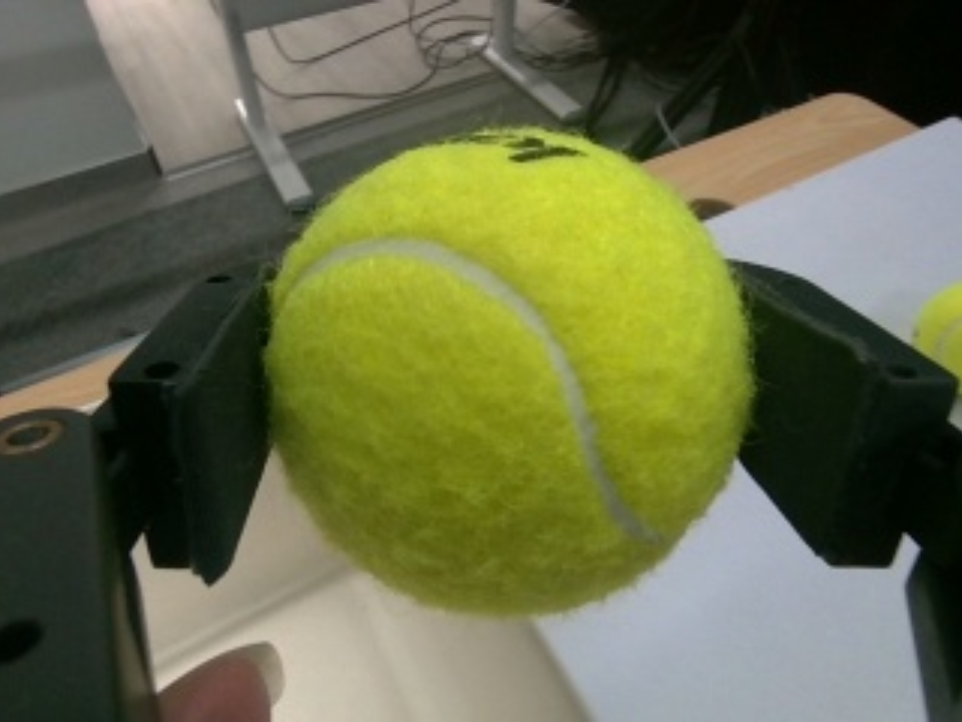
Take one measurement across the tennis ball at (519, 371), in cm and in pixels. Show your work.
True span: about 6.7 cm
Endpoints: (271, 392), (747, 352)
Apparent span = sqrt((747 - 271)^2 + (392 - 352)^2) = 478 px
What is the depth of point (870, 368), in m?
0.08
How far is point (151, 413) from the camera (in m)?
0.08
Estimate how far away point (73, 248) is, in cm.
151.2
